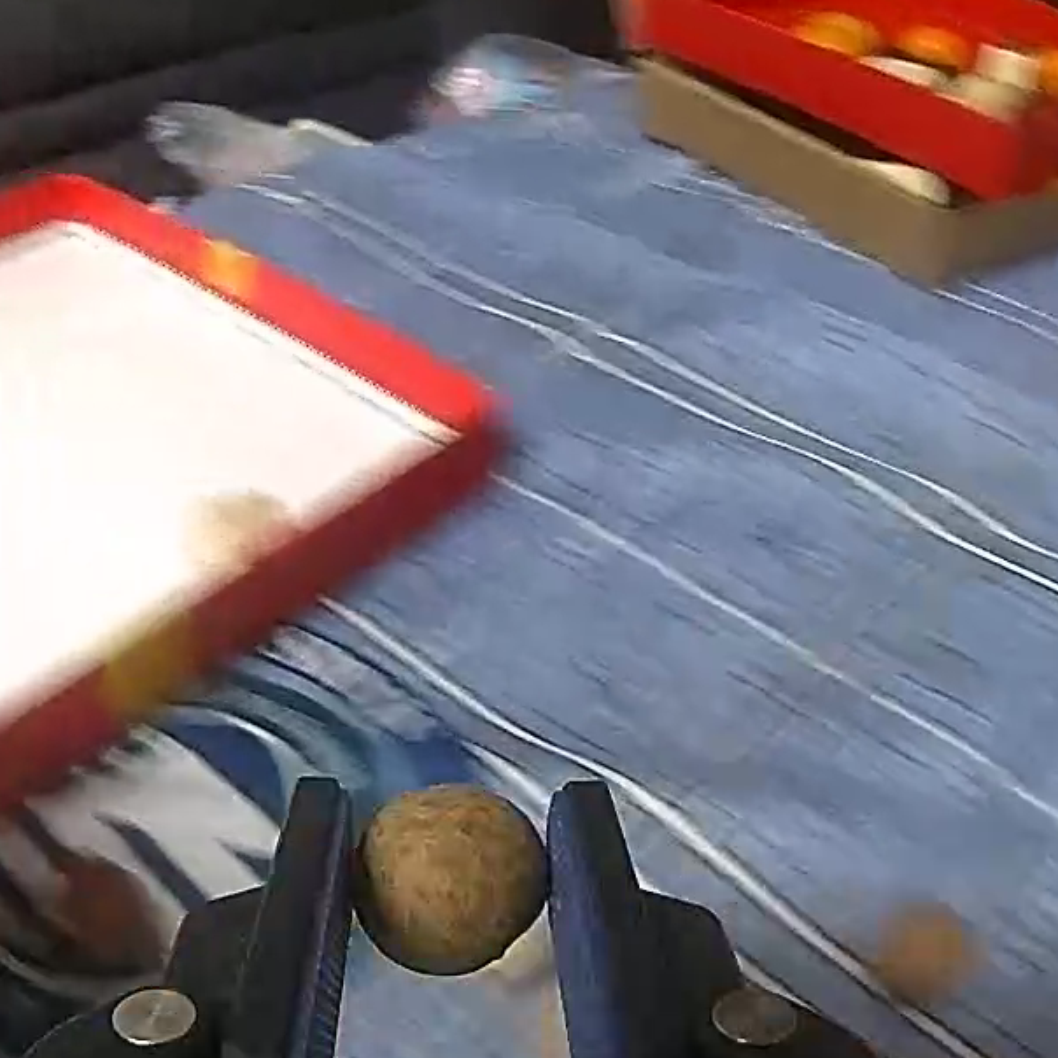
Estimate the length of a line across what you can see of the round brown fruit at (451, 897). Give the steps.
Actual size ~ 2.2 cm
Edge pixels: (451, 783), (451, 976)
Apparent size = 976 - 783 = 193 px
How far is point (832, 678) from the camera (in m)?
0.257
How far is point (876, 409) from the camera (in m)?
0.339
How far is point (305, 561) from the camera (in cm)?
27.7
